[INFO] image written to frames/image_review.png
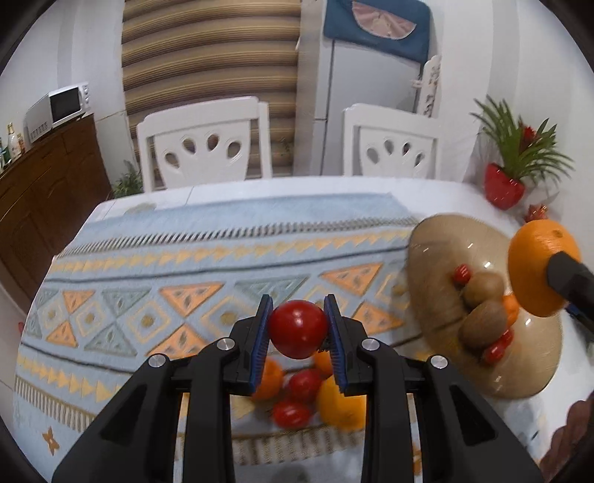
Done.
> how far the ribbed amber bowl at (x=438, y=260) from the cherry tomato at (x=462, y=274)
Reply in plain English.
Roughly 4.3 cm in a straight line.
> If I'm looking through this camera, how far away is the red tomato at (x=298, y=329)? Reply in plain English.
Somewhere near 9.7 cm.
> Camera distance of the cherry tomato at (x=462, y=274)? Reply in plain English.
Estimated at 25.9 cm.
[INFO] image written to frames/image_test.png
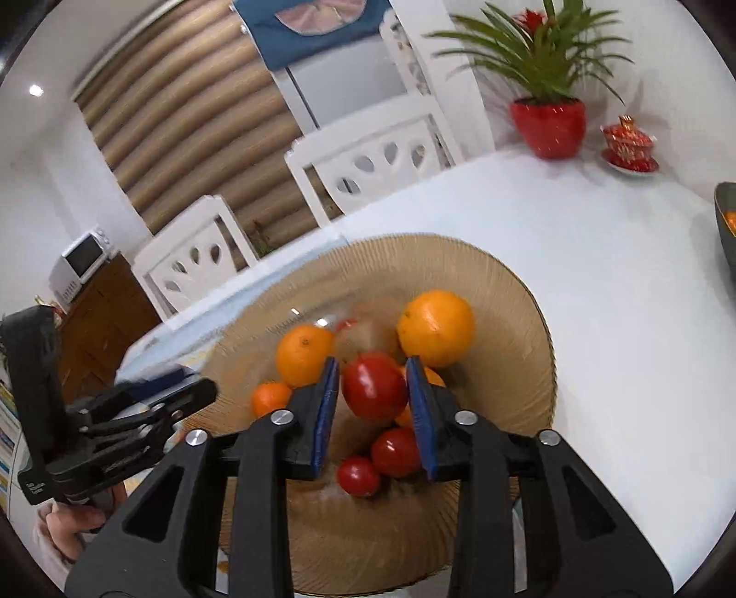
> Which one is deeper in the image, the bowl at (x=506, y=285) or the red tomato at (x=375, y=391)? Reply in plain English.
It would be the bowl.
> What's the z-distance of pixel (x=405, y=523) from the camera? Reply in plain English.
12.8 cm or so.
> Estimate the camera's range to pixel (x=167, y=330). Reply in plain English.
I'd estimate 53.1 cm.
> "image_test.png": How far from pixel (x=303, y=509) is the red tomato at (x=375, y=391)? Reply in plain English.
That's roughly 14.1 cm.
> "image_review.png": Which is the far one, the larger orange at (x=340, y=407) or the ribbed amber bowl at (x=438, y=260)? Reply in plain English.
My answer is the ribbed amber bowl.
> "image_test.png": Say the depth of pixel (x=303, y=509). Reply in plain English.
That's 16.0 cm.
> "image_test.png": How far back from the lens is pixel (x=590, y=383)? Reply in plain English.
Looks like 15.9 cm.
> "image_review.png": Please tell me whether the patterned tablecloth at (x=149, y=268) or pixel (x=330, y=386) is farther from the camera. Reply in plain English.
The patterned tablecloth at (x=149, y=268), I'd say.
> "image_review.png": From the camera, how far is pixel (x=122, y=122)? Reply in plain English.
Pixel (x=122, y=122) sits about 114.7 cm away.
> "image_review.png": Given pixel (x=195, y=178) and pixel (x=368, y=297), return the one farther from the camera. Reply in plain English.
My answer is pixel (x=195, y=178).
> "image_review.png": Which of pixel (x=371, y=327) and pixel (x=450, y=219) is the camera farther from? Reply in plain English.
Pixel (x=450, y=219) is the farther one.
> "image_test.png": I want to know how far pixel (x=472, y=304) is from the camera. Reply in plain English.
19.5 cm or so.
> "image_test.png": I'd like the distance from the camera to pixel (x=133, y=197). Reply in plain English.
About 132.6 cm.
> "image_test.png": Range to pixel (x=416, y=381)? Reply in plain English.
The depth is 10.0 cm.
